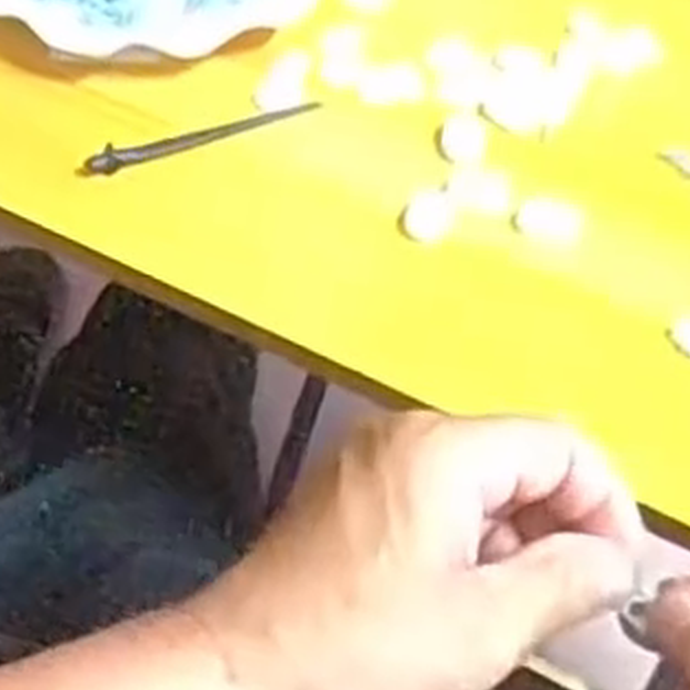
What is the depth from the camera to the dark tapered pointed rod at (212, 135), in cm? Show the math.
Opposite edges: (80, 171), (316, 101)
Actual size across the view ~ 10.3 cm
Apparent size = sqrt((316 - 80)**2 + (171 - 101)**2) = 246 px
Focal length ~ 1320 px
Depth = focal length * actual size / apparent size = 1320 * 10.3 / 246 = 55.3 cm
